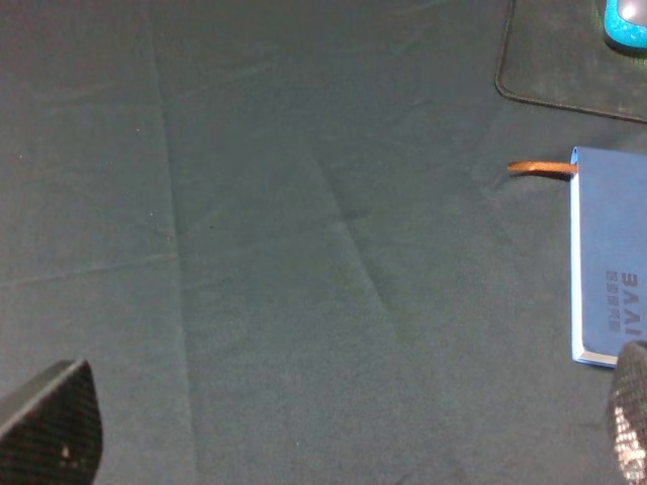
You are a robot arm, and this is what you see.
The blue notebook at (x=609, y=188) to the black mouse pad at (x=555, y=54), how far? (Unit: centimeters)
14.6 cm
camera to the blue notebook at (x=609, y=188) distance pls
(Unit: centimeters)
41.2 cm
